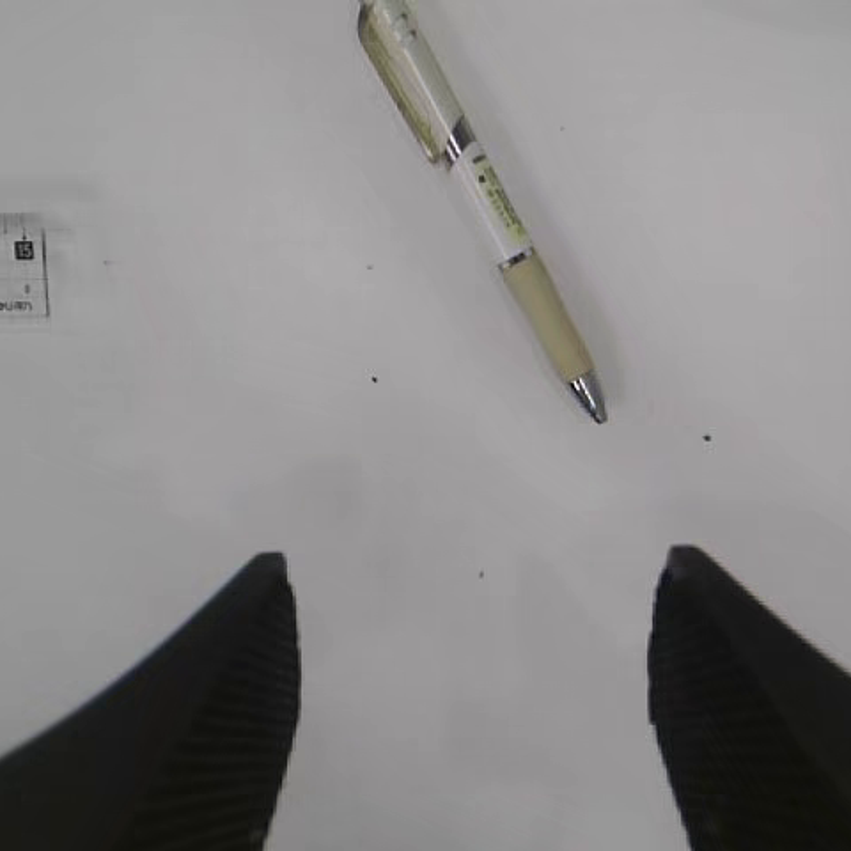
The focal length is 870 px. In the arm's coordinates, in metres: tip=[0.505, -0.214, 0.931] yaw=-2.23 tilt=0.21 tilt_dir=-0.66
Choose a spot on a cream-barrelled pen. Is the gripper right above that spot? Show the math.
Cream-barrelled pen: at (394, 43)
Spot straight below the gripper: (462, 377)
Error right in the image ≈ -0.018 m
Error up in the image ≈ 0.092 m
Image right, in the arm's axes = (cos(yaw), sin(yaw)) = (cos(-2.23), sin(-2.23)) = (-0.612, -0.790)
Image up, in the arm's axes = (-sin(yaw), cos(yaw)) = (0.790, -0.612)
Move = error right · image right + error up · image up = -0.018 · (-0.612, -0.790) + 0.092 · (0.790, -0.612) = (0.084, -0.042) m
Goal = tip + move = (0.505, -0.214) + (0.084, -0.042) = (0.589, -0.256) m
Distance to move = √(0.084² + (-0.042)²) = 0.094 m
Lined up (within 0.02 m)? 0.094 ≥ 0.02, so no
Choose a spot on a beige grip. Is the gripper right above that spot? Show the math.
Beige grip: at (529, 279)
Spot straight below the gripper: (462, 377)
Error right in the image ≈ 0.019 m
Error up in the image ≈ 0.030 m
Image right, in the arm's axes = (cos(yaw), sin(yaw)) = (cos(-2.23), sin(-2.23)) = (-0.612, -0.790)
Image up, in the arm's axes = (-sin(yaw), cos(yaw)) = (0.790, -0.612)
Move = error right · image right + error up · image up = 0.019 · (-0.612, -0.790) + 0.030 · (0.790, -0.612) = (0.012, -0.033) m
Goal = tip + move = (0.505, -0.214) + (0.012, -0.033) = (0.517, -0.247) m
Distance to move = √(0.012² + (-0.033)²) = 0.035 m
Lined up (within 0.02 m)? 0.035 ≥ 0.02, so no
